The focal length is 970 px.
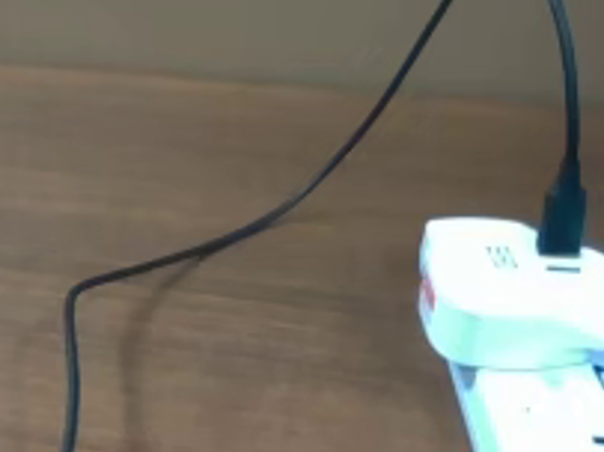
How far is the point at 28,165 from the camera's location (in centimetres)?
51.0

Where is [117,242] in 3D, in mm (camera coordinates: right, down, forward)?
(-88, 8, 457)

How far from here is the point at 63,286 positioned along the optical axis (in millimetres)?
423

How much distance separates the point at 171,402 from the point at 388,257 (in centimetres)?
14.1

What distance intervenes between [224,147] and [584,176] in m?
0.193

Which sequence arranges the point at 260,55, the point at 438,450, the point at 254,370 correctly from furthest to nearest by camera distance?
the point at 260,55, the point at 254,370, the point at 438,450

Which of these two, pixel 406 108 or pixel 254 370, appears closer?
pixel 254 370

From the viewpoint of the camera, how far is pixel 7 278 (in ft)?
1.388

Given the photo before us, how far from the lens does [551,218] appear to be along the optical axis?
37.4 cm

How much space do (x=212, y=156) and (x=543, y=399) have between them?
0.805 feet

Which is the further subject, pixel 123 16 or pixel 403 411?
pixel 123 16

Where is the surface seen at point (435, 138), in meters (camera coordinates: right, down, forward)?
(0.075, -0.052, 0.577)

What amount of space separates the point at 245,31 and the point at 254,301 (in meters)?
0.245

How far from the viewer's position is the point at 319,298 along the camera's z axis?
0.433 m

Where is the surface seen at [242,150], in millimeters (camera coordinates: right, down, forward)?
(-34, -43, 543)

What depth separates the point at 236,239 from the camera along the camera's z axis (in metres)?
0.466

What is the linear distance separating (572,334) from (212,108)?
0.957 ft

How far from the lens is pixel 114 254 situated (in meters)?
0.447

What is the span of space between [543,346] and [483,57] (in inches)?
11.98

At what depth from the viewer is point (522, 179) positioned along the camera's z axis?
54.2 centimetres

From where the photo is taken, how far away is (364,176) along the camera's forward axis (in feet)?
1.744

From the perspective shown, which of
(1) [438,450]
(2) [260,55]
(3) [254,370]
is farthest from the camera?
(2) [260,55]
